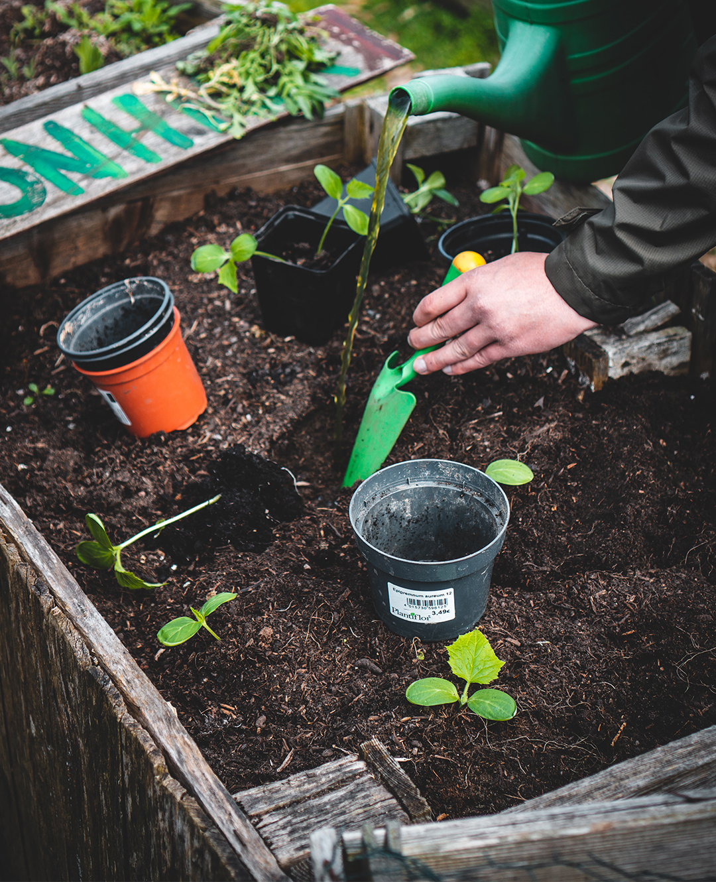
How much is the width of the square black plastic pot seen at [304, 285]?
A: 10.3 centimetres B: 4.8 centimetres C: 22.3 centimetres
=> A
Planning a pinch grasp on the grey plastic plant pot seen at [429, 544]: how wide is it?
A: 6.6 centimetres B: 10.7 centimetres C: 17.4 centimetres
=> B
Could you estimate how far the grey plastic plant pot seen at [429, 544] is from the camera?
A: 104.8 centimetres B: 67.5 centimetres
=> B
